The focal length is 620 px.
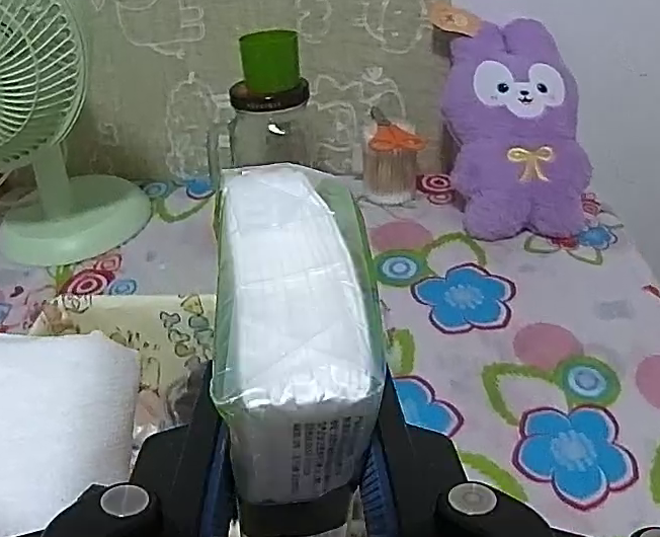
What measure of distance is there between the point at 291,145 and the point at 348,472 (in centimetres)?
47.7

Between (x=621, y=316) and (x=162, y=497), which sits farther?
(x=621, y=316)

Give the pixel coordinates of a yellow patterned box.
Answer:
[136,330]

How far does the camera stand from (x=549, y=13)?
59.7 centimetres

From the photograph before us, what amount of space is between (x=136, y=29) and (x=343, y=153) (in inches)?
10.72

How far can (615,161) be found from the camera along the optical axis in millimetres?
683

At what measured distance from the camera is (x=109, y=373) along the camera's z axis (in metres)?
0.141

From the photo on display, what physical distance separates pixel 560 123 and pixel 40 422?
21.14 inches

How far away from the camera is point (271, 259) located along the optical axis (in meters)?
0.097

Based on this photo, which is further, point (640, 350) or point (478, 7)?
point (478, 7)

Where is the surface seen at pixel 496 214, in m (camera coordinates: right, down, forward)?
(0.153, -0.048, 0.556)

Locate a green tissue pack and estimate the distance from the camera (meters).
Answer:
(293, 300), 0.091 meters

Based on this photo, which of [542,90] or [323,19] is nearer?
[542,90]

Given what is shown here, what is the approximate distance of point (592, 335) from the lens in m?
0.448

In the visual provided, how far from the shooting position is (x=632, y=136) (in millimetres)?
665

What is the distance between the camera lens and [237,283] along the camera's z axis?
0.308 ft

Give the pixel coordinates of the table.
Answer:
(553, 340)

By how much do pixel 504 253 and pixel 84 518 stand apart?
0.516m

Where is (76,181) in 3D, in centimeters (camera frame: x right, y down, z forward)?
(-29.3, -9.8, 67.4)

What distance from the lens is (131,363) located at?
0.150 m
